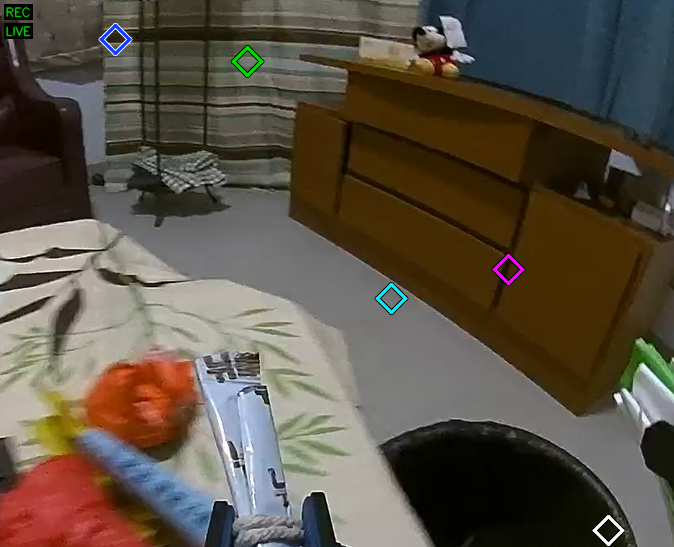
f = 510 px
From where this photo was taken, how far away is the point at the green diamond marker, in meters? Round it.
2.1m
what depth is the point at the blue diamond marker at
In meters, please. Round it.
2.0m
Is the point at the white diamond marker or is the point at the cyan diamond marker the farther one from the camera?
the point at the cyan diamond marker
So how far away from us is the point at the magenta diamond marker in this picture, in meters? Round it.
1.3m
